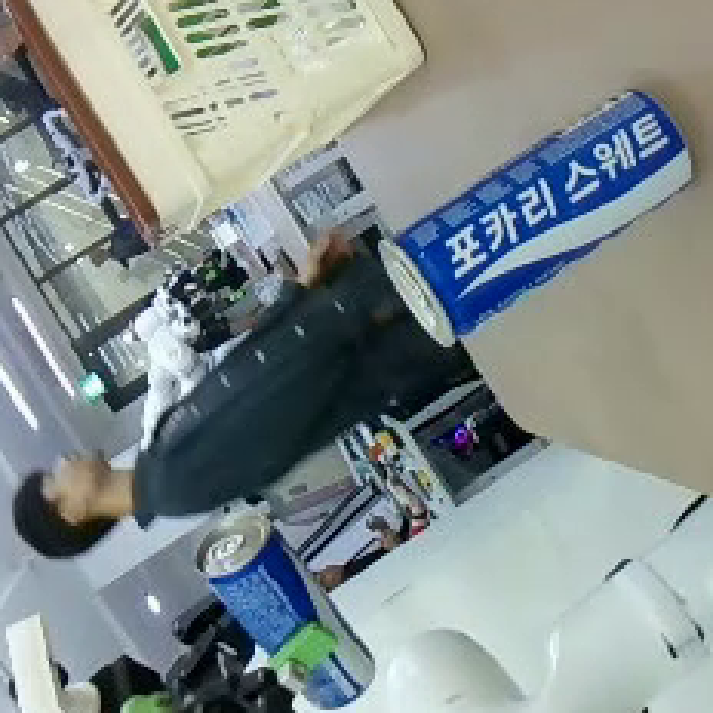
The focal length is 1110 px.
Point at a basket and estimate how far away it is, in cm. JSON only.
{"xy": [228, 32], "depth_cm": 64.1}
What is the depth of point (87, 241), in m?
6.39
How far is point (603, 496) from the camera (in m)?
2.05
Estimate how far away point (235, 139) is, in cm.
64.8
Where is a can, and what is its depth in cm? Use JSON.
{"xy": [597, 176], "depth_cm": 45.7}
